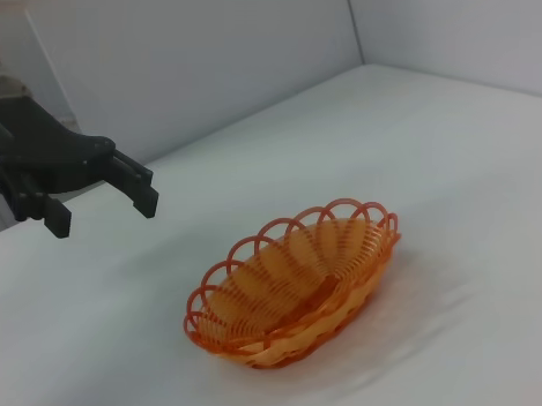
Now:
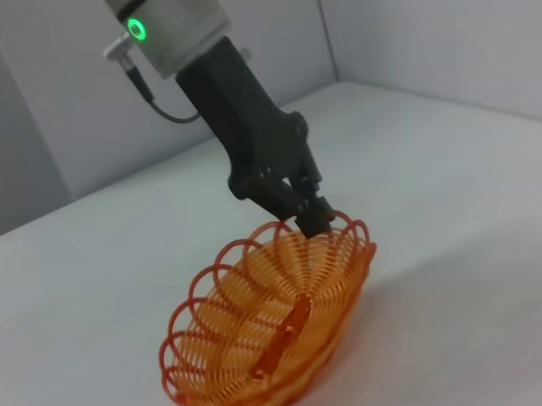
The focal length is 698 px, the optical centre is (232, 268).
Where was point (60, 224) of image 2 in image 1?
[93, 204]
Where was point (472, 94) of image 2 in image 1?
[496, 76]
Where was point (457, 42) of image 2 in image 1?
[482, 25]
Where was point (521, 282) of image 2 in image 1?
[541, 256]
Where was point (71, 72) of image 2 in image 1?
[103, 56]
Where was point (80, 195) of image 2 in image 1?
hidden
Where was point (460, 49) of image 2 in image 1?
[485, 31]
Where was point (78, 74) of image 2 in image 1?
[110, 58]
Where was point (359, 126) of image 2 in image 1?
[385, 108]
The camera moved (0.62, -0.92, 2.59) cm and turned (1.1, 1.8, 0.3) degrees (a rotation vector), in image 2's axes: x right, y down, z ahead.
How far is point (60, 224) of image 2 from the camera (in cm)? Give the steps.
In image 1: (93, 204)
Lens distortion: small
With the camera's turn undone = (93, 204) rotated by (-1.1, -1.8, -0.3) degrees = (70, 218)
Shift in x = 70 − 60 = 10 px
Pixels from centre = 70 − 232 = -162 px
Depth = (focal length × move right − pixels from centre × move ahead) ÷ shift = (698 × 0.62 − (-162) × 2.59) ÷ 10 = (432.76 − (-419.58)) ÷ 10 = 852.34 ÷ 10 = 85.2 cm
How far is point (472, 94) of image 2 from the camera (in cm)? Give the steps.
In image 1: (496, 76)
Lens distortion: small
With the camera's turn undone = (496, 76) rotated by (-1.1, -1.8, -0.3) degrees = (469, 91)
Shift in x = 469 − 472 = -3 px, too small to triangulate
Estimated depth ≈ 71.9 cm
